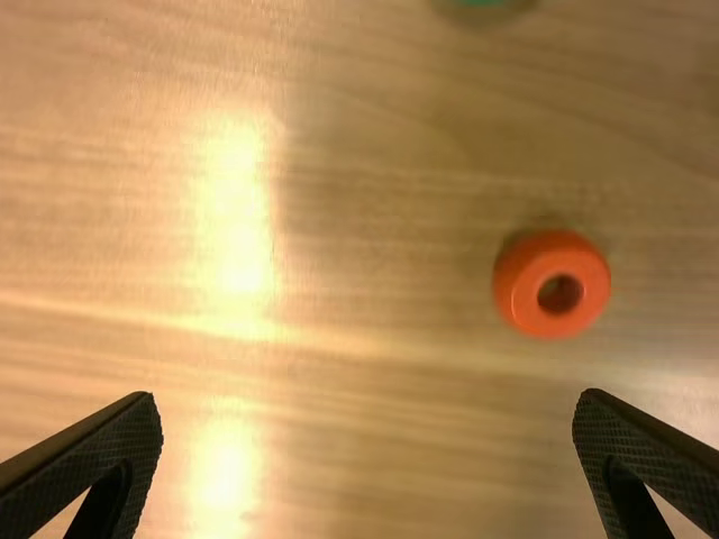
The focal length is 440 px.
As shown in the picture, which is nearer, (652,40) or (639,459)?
(639,459)

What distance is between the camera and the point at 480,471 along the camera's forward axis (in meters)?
0.22

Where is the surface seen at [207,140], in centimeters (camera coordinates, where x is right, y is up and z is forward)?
(-5.6, 4.6, 15.8)

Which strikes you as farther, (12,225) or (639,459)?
(12,225)

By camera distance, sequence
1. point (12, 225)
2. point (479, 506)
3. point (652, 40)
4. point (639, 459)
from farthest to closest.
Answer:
point (479, 506)
point (12, 225)
point (652, 40)
point (639, 459)

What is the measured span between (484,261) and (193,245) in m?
0.12

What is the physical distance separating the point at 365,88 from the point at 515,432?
16.9cm

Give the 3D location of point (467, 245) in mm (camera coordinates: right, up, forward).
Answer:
(41, 9, 174)

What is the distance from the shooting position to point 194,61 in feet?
0.48

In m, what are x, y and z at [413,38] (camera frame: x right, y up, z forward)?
(0.017, 0.076, 0.146)

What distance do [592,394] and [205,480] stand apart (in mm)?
204

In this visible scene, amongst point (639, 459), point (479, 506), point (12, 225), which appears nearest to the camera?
point (639, 459)

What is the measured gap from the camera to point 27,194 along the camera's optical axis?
16.4 cm

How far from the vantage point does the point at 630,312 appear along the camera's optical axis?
18.6 cm

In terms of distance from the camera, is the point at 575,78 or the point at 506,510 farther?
the point at 506,510

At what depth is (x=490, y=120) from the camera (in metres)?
0.16

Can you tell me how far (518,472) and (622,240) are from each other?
0.411ft

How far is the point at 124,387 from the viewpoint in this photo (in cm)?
19.9

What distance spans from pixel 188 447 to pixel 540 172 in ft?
0.66

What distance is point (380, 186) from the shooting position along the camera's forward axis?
165mm

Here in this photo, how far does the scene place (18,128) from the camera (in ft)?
0.51

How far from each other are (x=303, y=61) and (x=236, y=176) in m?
0.05

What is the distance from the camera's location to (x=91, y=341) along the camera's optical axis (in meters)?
0.19
